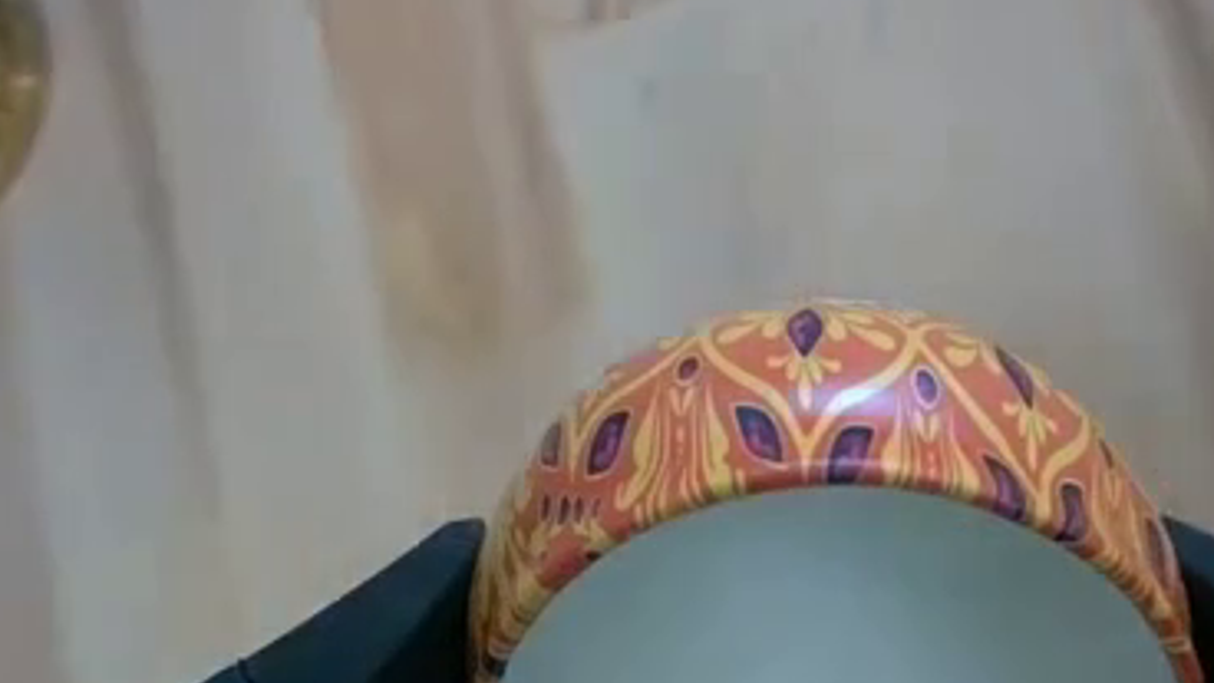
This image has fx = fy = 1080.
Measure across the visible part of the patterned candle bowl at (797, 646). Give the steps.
Physical size: about 5.6 cm
Edges: (476, 646), (1189, 646)
Size in the image = 1189 - 476 = 713 px
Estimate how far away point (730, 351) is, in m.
0.09
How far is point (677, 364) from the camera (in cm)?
8.8
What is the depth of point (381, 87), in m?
0.19
